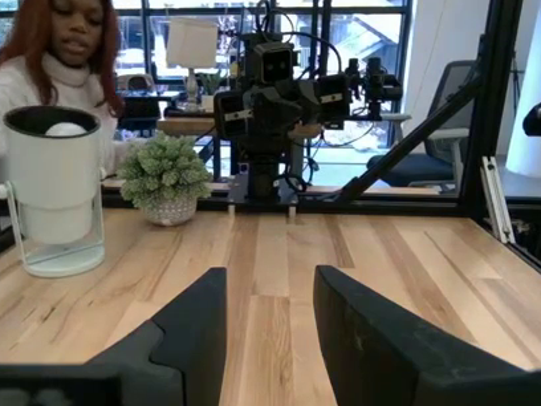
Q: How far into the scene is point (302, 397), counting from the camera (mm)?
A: approximately 343 mm
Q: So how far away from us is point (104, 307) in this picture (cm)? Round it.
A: approximately 46 cm
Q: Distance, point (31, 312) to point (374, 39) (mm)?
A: approximately 4067 mm
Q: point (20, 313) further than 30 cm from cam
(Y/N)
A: Y
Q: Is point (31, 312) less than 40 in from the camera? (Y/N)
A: Y
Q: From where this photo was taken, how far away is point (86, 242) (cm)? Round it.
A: approximately 60 cm
